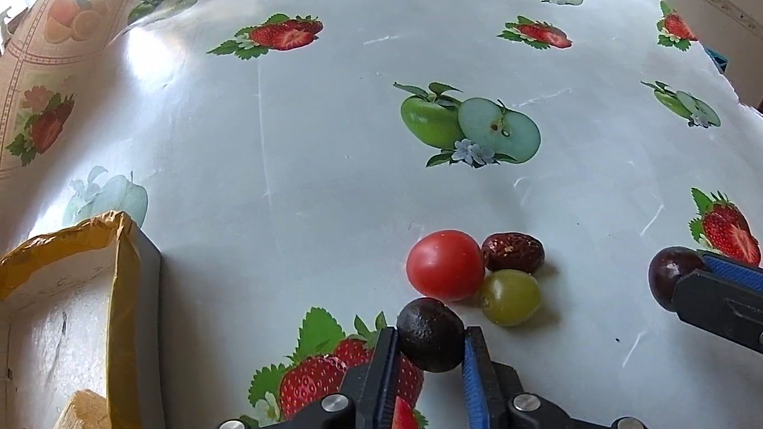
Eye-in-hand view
Operator: quick one: in the image, would the small brown fruit at (519,251) go down or up to get to the apple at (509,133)? Answer in JSON.
Robot: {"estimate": "up"}
Operator: Toward the green grape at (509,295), does the apple need to move up or down in the image? Answer in JSON.
Robot: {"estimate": "down"}
Operator: If the gripper fingers can only open to 3.8 cm, is the green grape too wide to fit between them? Answer in JSON.
Robot: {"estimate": false}
Operator: The apple stays put; to reach it, must the green grape move farther from the camera or closer to it? Answer in JSON.
Robot: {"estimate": "farther"}
